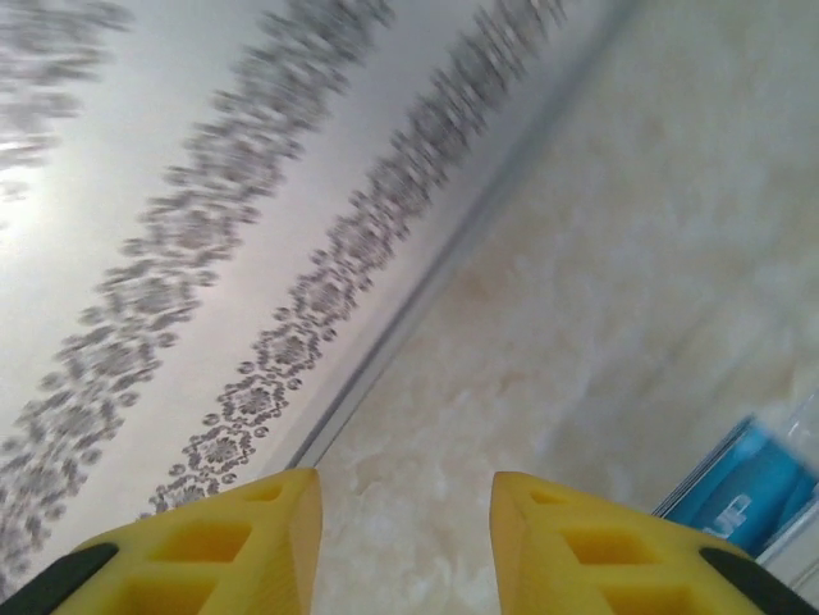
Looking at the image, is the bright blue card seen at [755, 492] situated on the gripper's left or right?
For the bright blue card seen at [755, 492], it's right.
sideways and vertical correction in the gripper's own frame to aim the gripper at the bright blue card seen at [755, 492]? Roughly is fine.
The alignment correction needed for the bright blue card seen at [755, 492] in the gripper's frame is 0.14 m to the right and 0.08 m down.
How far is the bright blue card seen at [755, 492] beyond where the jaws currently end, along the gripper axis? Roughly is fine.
Looks like 0.08 m.
